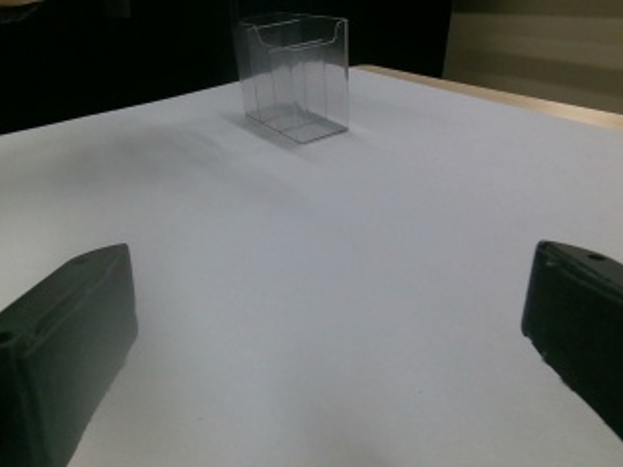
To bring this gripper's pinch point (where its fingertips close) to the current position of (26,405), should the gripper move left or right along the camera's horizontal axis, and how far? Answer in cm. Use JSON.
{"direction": "left", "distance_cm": 4.3}

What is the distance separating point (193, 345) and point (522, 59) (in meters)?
1.56

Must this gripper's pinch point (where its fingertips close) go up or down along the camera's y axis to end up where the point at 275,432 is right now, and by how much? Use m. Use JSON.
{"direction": "down", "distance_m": 0.070}

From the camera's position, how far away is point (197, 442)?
0.16m

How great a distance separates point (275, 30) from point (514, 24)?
4.214 ft

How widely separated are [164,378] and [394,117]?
0.34 metres

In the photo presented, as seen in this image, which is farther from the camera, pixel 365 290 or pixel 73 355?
pixel 365 290

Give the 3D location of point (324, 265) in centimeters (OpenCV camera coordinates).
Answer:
(0.7, 1.8, 24.4)

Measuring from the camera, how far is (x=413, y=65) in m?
1.35

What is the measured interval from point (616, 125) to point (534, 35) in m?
1.15

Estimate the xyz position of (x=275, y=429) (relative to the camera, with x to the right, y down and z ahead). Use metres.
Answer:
(-0.014, 0.075, 0.162)

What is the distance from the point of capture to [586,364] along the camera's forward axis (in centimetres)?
7.6

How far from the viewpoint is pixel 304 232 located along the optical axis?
274 mm

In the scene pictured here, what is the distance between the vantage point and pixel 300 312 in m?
0.21

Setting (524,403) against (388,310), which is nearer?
(524,403)

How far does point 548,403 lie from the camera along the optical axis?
160mm

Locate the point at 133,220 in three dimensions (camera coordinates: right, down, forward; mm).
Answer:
(-132, -9, 307)

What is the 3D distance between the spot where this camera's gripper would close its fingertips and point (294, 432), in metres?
0.08

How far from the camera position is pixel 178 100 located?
57.4 centimetres

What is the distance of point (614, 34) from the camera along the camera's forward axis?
1.23m

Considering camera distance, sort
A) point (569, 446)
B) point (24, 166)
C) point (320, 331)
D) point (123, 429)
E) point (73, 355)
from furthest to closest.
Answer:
point (24, 166) > point (320, 331) > point (123, 429) > point (569, 446) > point (73, 355)

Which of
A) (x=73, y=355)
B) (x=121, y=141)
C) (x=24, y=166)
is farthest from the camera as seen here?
(x=121, y=141)

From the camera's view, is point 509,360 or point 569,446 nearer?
point 569,446

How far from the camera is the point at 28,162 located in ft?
1.38

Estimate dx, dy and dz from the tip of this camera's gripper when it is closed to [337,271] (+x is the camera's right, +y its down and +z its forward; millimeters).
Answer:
(11, 15, 126)

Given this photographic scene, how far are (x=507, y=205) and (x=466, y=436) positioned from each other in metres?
0.17

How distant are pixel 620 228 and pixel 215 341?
23.3 centimetres
